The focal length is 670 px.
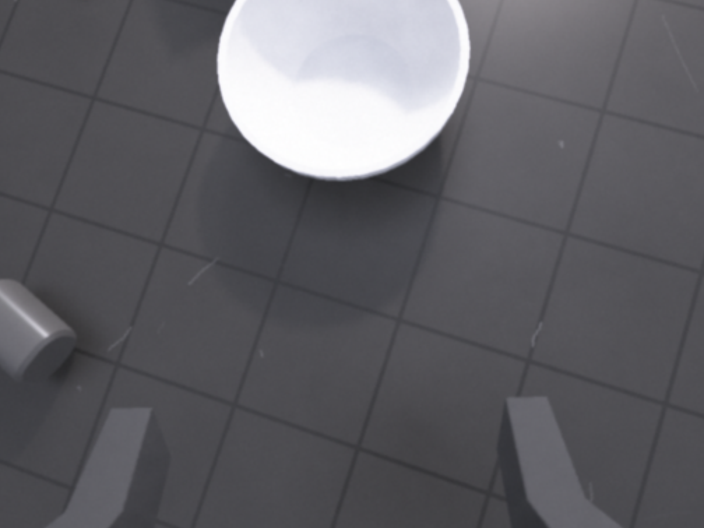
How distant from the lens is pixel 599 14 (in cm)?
30.7

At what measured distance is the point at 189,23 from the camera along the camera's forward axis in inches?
13.09

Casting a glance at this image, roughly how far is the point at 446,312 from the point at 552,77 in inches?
4.63

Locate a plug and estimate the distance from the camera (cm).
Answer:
(14, 328), 28.6 cm

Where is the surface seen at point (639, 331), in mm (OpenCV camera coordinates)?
(122, 29, 280)

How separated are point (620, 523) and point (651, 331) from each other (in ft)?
0.263

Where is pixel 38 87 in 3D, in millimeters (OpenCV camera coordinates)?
(-155, -87, 337)

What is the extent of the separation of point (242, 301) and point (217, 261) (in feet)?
0.073

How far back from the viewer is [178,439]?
29.7 centimetres

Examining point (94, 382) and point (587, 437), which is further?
point (94, 382)

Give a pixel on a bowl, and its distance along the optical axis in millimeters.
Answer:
(344,57), 315 millimeters

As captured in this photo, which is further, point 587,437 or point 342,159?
point 342,159

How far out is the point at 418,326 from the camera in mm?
292

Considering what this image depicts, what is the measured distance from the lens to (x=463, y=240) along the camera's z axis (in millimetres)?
296

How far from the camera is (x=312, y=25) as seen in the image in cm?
31.3

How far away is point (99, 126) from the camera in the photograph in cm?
32.9

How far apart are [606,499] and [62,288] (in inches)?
10.26

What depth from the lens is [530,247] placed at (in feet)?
0.958
